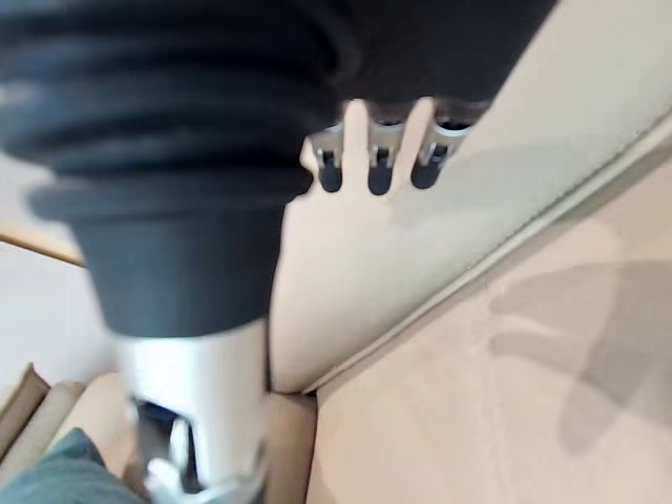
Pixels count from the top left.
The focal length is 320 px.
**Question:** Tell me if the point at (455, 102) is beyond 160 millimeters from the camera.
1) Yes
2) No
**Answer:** 2) No

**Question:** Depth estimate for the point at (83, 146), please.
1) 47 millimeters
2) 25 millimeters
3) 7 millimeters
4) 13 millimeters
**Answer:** 1) 47 millimeters

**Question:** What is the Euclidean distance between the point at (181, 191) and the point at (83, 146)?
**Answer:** 16 millimeters

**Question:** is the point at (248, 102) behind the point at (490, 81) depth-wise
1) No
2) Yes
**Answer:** 1) No

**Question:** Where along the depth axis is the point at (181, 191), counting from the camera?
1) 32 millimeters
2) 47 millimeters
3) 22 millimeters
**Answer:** 2) 47 millimeters

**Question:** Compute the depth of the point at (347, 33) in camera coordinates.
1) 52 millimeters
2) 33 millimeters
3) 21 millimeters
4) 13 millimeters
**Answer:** 1) 52 millimeters

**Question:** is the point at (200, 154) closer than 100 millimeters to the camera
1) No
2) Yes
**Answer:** 2) Yes

